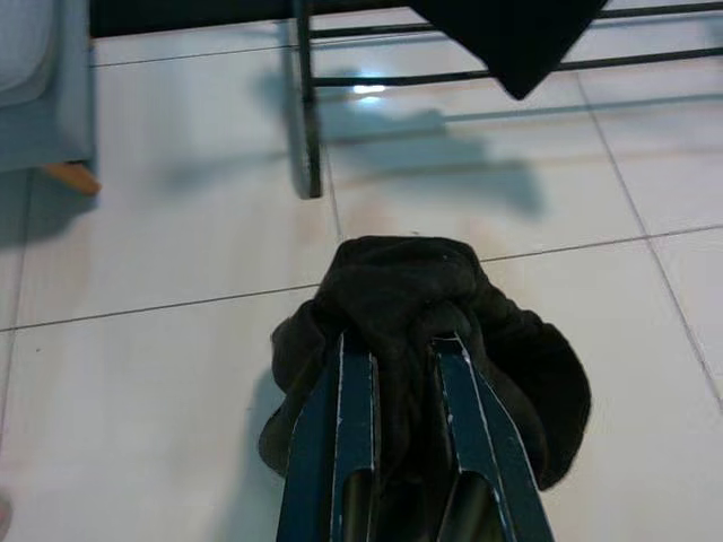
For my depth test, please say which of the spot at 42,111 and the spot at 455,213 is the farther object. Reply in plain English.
The farther one is the spot at 455,213.

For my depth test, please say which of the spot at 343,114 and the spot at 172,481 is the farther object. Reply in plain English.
The farther one is the spot at 343,114.

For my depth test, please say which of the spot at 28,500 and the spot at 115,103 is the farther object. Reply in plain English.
The farther one is the spot at 115,103.

